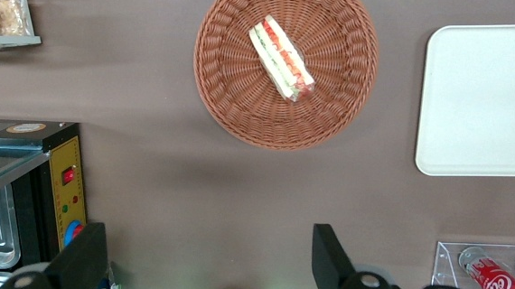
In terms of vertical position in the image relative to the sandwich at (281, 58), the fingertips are further down.
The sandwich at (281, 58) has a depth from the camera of 52.1cm.
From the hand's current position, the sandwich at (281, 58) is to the right.
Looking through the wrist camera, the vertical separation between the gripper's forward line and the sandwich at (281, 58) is 7.8cm up.
